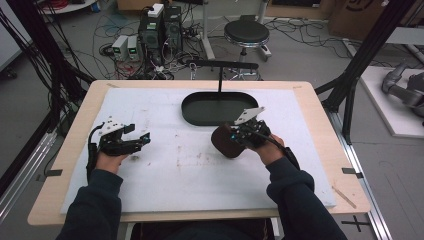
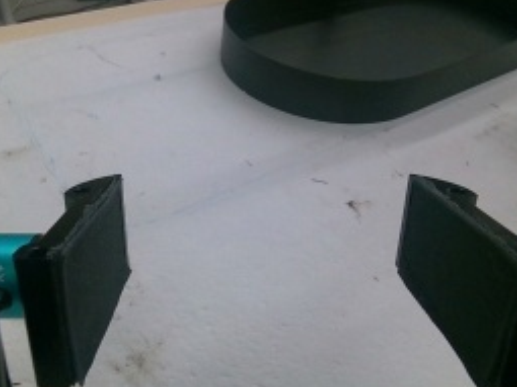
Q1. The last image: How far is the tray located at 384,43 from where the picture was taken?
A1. 37.1 centimeters

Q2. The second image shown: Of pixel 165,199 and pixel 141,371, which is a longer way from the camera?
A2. pixel 165,199

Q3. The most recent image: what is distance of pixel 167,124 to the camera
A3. 25.4 centimeters

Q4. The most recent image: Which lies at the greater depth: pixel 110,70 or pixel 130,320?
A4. pixel 110,70

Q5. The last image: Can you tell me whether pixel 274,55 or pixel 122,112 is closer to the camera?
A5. pixel 122,112

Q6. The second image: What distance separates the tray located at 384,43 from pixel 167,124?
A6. 21.2 centimeters

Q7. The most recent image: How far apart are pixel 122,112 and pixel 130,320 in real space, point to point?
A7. 14.0 centimeters

